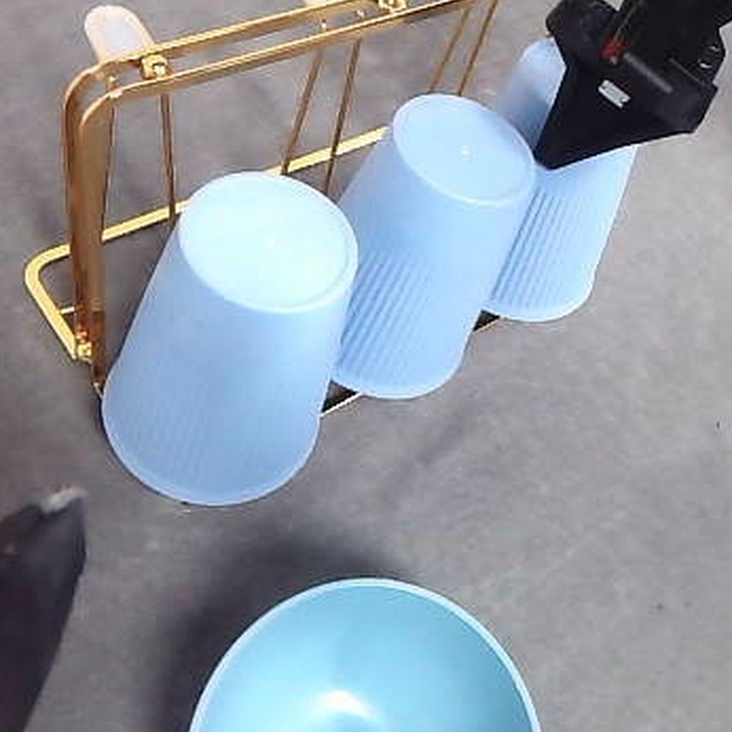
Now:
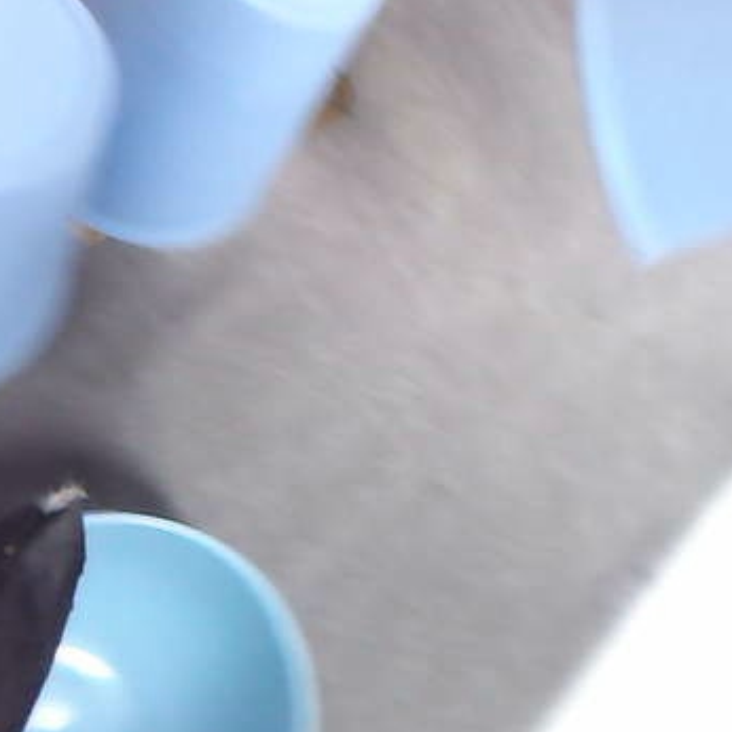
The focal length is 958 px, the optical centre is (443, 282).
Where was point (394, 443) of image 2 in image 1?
[609, 561]
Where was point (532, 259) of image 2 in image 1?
[726, 404]
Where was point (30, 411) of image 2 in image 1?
[318, 524]
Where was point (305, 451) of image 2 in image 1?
[530, 564]
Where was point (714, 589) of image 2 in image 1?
out of view
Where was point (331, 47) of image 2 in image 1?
[502, 219]
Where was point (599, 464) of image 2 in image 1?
out of view
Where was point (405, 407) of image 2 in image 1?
[616, 530]
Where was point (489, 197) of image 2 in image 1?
[680, 354]
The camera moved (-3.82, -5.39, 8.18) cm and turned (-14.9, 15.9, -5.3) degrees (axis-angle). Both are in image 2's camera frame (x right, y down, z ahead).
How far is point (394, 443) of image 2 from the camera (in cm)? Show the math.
Same point in image 1: (609, 561)
Lens distortion: small
Without the rotation = (609, 561) rotated by (14.9, -15.9, 5.3) degrees = (325, 304)
Disparity in y = 304 - 443 = -139 px
Pixels from centre = 304 - 282 = 22 px
Depth = (focal length × move down - pixels from centre × move ahead) / disparity = (958 × (-5.39) - 22 × 8.18) / (-139) = (-5163.62 - 179.96) / (-139) = -5343.58 / (-139) = 38.4 cm
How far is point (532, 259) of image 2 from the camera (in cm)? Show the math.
Same point in image 1: (726, 404)
Lens distortion: small
Without the rotation = (726, 404) rotated by (14.9, -15.9, 5.3) degrees = (451, 165)
Disparity in y = 165 - 259 = -94 px
Pixels from centre = 165 - 282 = -117 px
Depth = (focal length × move down - pixels from centre × move ahead) / disparity = (958 × (-5.39) - (-117) × 8.18) / (-94) = (-5163.62 - (-957.06)) / (-94) = -4206.56 / (-94) = 44.8 cm
